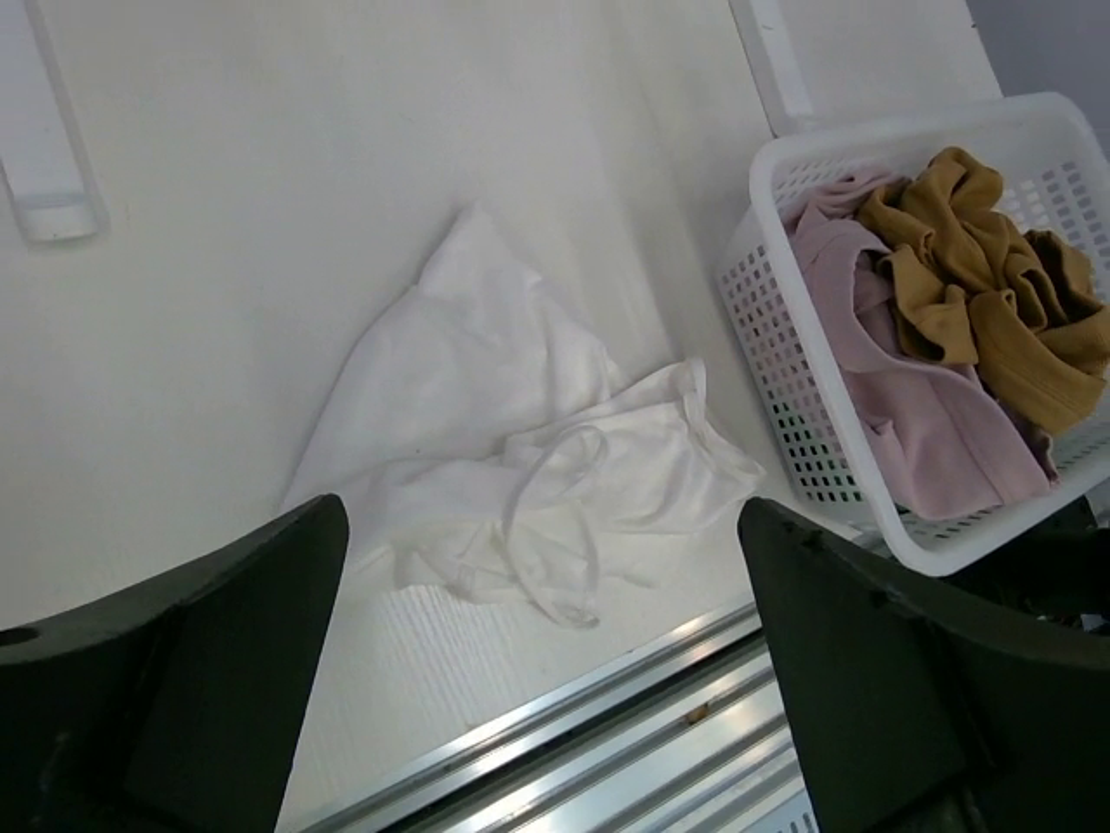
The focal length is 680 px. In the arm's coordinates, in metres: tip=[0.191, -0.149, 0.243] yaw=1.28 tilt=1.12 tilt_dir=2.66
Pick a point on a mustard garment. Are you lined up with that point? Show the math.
Mustard garment: pixel (992, 299)
Going straight down, the gripper lands at: (391, 546)
Offset right in the image ~ 0.309 m
Offset up in the image ~ 0.142 m
Image right, in the arm's axes = (cos(yaw), sin(yaw)) = (cos(1.28), sin(1.28)) = (0.287, 0.958)
Image up, in the arm's axes = (-sin(yaw), cos(yaw)) = (-0.958, 0.287)
Move = offset right * image right + offset up * image up = 0.309 * (0.287, 0.958) + 0.142 * (-0.958, 0.287) = (-0.047, 0.337) m
Goal = tip + move = (0.191, -0.149) + (-0.047, 0.337) = (0.144, 0.188) m
Length of the move = sqrt((-0.047)**2 + 0.337**2) = 0.340 m
Lined up (within 0.02 m)? 0.340 >= 0.02, so no
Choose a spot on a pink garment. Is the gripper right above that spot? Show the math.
Pink garment: pixel (954, 459)
Going straight down, the gripper lands at: (391, 546)
Offset right in the image ~ 0.289 m
Offset up in the image ~ 0.051 m
Image right, in the arm's axes = (cos(yaw), sin(yaw)) = (cos(1.28), sin(1.28)) = (0.287, 0.958)
Image up, in the arm's axes = (-sin(yaw), cos(yaw)) = (-0.958, 0.287)
Move = offset right * image right + offset up * image up = 0.289 * (0.287, 0.958) + 0.051 * (-0.958, 0.287) = (0.034, 0.291) m
Goal = tip + move = (0.191, -0.149) + (0.034, 0.291) = (0.225, 0.142) m
Length of the move = sqrt(0.034**2 + 0.291**2) = 0.293 m
Lined up (within 0.02 m)? 0.293 >= 0.02, so no
